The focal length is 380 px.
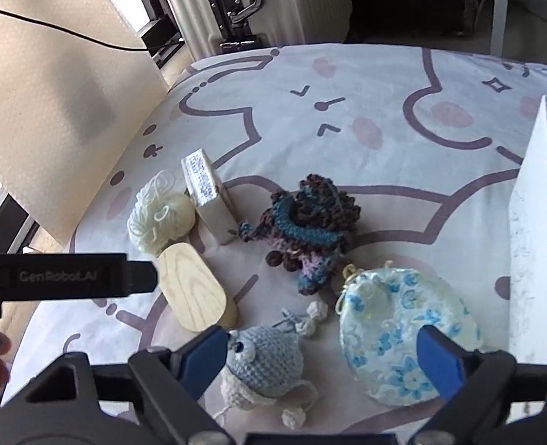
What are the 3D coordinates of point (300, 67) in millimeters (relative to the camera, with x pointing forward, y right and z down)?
(479, 31, -205)

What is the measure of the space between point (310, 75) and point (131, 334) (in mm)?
366

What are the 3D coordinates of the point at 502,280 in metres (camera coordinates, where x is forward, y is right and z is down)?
(0.252, 0.174, 0.044)

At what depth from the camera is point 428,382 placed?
0.694 ft

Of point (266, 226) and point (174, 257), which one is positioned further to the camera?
point (174, 257)

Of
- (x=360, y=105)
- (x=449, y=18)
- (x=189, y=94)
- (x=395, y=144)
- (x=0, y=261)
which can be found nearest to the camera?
(x=0, y=261)

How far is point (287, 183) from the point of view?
367mm

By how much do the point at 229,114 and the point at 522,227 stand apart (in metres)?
0.36

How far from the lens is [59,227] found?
0.45 m

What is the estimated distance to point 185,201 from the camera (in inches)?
14.04

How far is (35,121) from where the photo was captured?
1.326 ft

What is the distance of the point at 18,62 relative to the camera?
0.37m

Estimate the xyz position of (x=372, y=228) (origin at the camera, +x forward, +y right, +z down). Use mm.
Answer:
(311, 82, 5)

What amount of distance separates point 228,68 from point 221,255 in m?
0.32

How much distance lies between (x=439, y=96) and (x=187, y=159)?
11.22 inches

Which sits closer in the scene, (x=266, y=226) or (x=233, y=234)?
(x=266, y=226)

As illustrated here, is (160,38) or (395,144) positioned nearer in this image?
(395,144)

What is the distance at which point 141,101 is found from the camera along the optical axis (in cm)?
55.7

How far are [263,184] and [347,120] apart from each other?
0.12 meters

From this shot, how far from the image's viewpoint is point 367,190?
33.7cm

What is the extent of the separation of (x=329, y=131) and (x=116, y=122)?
1.055 feet

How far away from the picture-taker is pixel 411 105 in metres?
0.39

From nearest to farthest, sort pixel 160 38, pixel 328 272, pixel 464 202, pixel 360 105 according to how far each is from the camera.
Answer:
pixel 328 272 → pixel 464 202 → pixel 360 105 → pixel 160 38
